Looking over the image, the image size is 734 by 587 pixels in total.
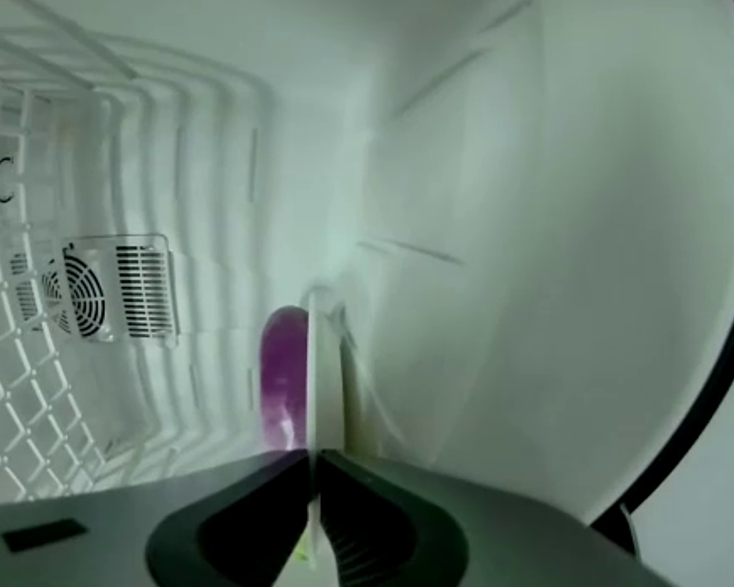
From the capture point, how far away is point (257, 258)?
0.648 ft

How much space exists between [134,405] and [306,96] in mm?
343

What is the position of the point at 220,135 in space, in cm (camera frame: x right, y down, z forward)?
(-10.5, -12.4, 16.1)

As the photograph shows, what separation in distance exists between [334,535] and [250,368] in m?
0.182

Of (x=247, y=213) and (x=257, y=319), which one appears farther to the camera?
(x=257, y=319)

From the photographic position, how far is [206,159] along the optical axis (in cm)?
16.3

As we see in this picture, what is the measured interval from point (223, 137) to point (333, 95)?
0.286 ft

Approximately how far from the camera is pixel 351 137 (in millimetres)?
178

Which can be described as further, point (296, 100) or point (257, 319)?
point (257, 319)

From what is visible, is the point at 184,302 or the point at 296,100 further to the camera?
the point at 184,302

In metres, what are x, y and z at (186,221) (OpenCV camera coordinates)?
(-0.141, -0.063, 0.172)

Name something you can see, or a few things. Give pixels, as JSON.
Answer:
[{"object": "eggplant", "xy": [282, 375]}]

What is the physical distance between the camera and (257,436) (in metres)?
0.241

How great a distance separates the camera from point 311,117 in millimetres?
174

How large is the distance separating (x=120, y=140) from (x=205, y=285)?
0.143 metres

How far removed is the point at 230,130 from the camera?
16.2cm

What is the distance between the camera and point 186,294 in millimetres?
187

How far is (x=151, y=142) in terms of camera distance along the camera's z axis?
0.470 ft
